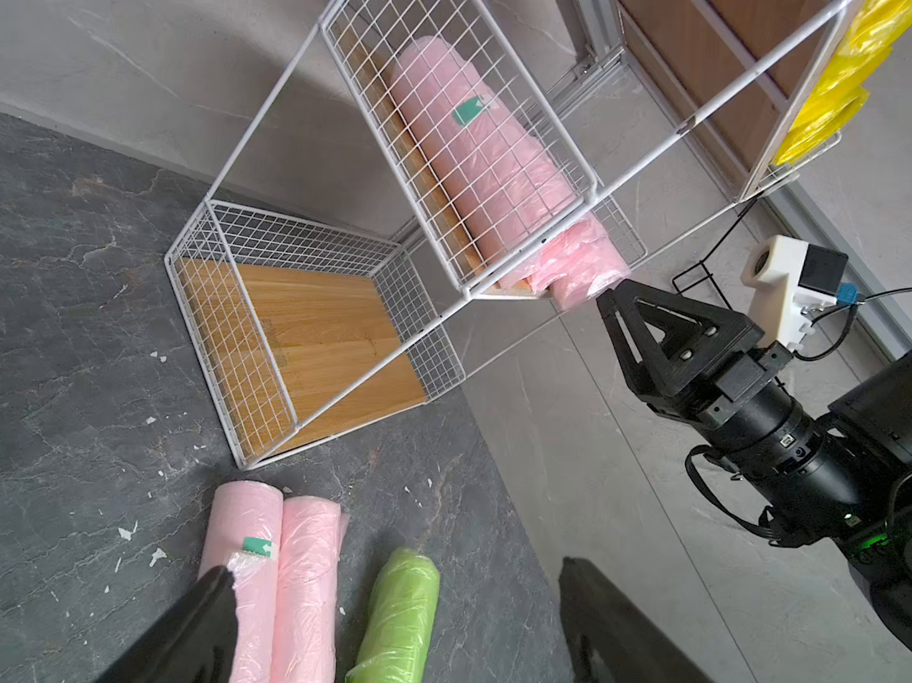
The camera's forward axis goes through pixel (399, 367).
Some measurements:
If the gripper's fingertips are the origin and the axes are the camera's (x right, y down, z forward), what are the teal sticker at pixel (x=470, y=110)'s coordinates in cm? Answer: (3.8, -17.8, 13.5)
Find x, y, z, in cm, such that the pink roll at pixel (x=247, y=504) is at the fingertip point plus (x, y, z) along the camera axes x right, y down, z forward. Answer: (-10.6, 4.6, 19.2)
